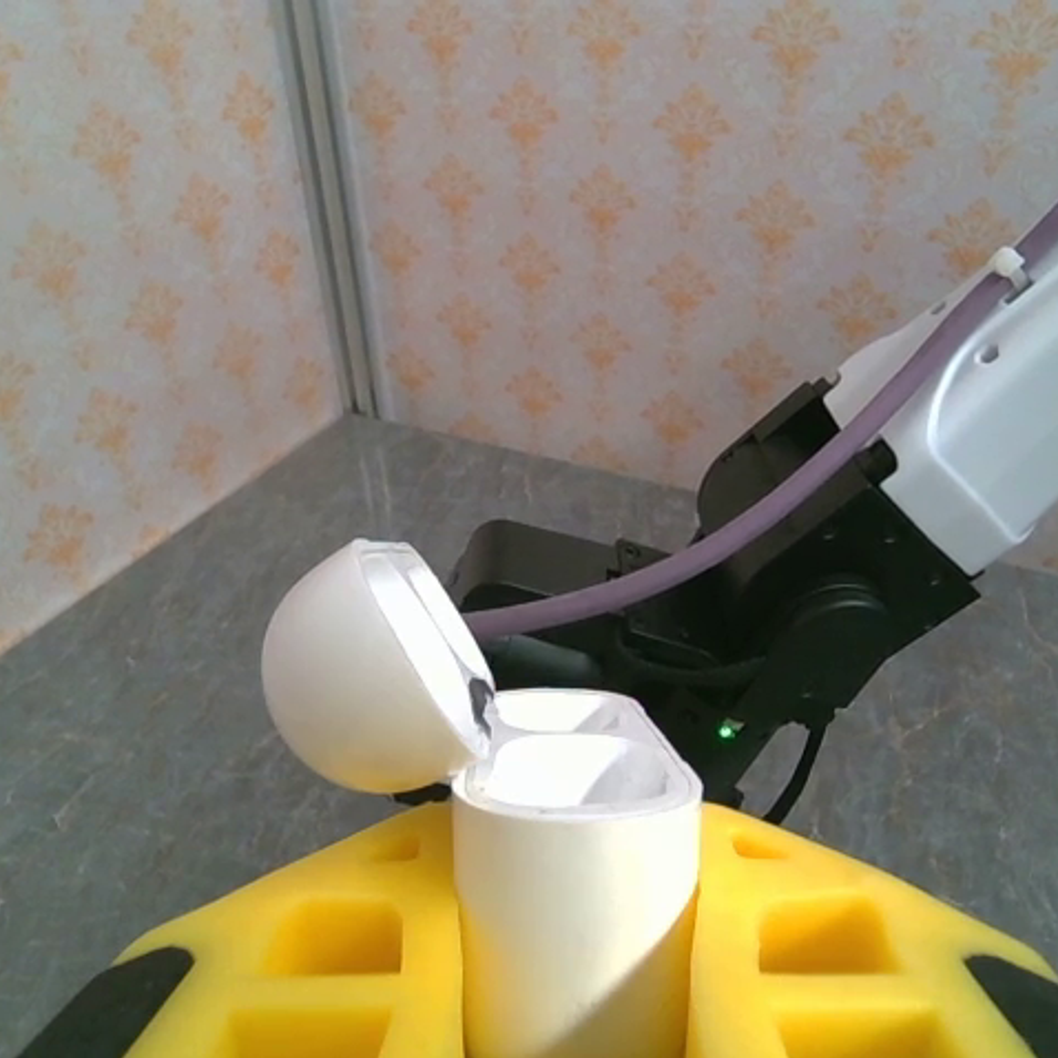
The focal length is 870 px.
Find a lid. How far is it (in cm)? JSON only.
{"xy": [379, 687], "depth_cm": 6.4}
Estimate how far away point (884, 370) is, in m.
0.256
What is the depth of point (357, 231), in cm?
81.5
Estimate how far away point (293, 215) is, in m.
0.787
